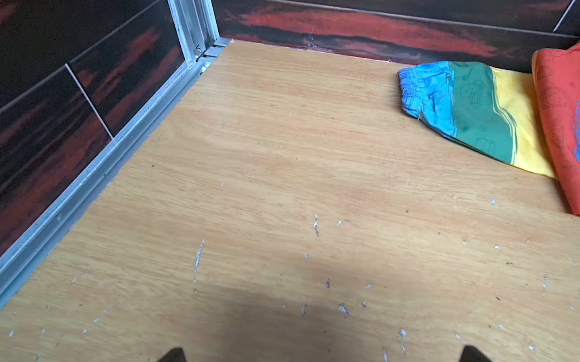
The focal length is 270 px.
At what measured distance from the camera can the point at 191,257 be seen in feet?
0.622

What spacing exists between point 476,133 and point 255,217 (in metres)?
0.224

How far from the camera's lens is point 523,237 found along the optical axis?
186 millimetres

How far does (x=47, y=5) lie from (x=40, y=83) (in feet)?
0.190

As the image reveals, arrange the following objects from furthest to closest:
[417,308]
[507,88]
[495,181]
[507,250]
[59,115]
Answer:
[507,88]
[59,115]
[495,181]
[507,250]
[417,308]

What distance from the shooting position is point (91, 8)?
281 mm

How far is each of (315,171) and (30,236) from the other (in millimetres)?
246

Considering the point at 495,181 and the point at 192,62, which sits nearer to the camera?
the point at 495,181

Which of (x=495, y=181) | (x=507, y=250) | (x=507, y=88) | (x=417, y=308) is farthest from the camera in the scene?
(x=507, y=88)

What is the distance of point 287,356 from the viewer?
0.476 ft

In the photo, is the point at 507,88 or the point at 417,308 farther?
the point at 507,88

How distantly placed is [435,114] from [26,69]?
36.0cm

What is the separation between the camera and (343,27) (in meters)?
0.361

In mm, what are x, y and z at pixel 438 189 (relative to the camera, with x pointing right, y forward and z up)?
(124, 218, -7)

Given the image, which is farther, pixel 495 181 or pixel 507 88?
pixel 507 88

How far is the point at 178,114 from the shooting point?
11.80 inches

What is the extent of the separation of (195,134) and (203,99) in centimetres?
5.7

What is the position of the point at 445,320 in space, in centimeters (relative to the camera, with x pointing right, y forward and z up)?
(9.4, 15.3, -7.9)

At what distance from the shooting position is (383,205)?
0.209 metres

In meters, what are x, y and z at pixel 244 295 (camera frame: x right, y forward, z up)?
(-0.028, 0.170, -0.068)

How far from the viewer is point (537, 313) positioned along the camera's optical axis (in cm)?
15.3

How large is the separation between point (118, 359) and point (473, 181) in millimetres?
278

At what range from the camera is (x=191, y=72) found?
0.382m
